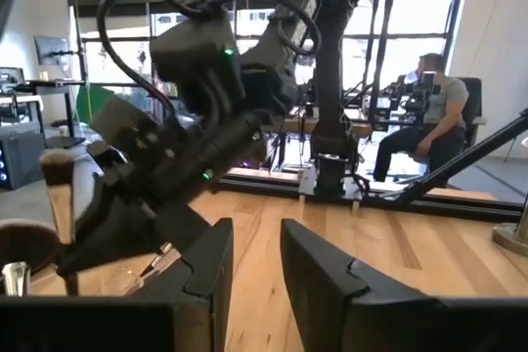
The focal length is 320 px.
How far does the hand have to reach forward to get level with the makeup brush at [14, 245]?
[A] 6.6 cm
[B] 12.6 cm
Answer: [B] 12.6 cm
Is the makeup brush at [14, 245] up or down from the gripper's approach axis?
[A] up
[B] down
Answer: [B] down
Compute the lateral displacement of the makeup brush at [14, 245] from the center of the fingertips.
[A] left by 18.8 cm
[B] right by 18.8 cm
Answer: [A] left by 18.8 cm
